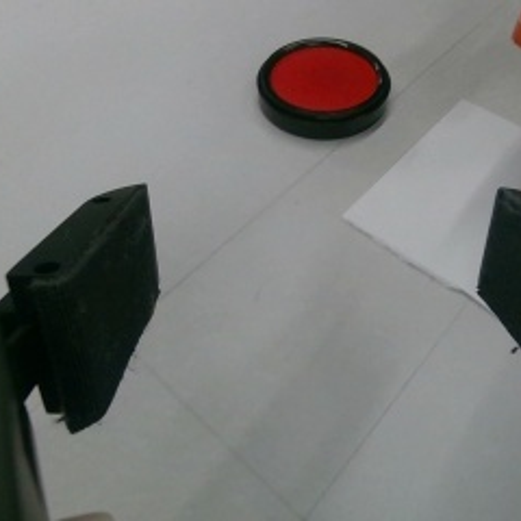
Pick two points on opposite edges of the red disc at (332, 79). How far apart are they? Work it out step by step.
Real span ≈ 5.6 cm
Endpoints: (270, 79), (378, 79)
Span in pixels = 378 − 270 = 108 px
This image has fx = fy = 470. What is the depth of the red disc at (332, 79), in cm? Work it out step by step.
Depth = focal length × real span / span in pixels = 470 × 5.6 / 108 = 24.4 cm
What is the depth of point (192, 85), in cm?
26.1
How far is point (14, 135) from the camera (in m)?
0.239
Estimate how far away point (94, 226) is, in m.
0.079
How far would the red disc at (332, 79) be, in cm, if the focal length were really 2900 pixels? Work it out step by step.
Depth = focal length × real span / span in pixels = 2900 × 5.6 / 108 = 150.4 cm
